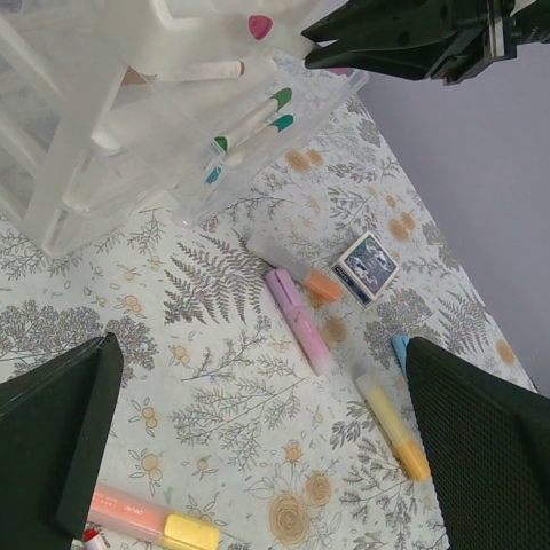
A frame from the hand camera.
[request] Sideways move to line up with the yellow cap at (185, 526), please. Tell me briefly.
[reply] Best guess: 0.05 meters left.
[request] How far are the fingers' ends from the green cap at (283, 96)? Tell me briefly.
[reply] approx 0.32 meters
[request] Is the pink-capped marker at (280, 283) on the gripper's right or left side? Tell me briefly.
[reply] Right!
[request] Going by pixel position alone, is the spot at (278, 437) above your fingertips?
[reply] No.
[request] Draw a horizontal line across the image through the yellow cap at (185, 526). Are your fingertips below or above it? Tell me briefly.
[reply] In the image, the fingertips are above the yellow cap at (185, 526).
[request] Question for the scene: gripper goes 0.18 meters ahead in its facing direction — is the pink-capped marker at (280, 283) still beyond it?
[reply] Yes.
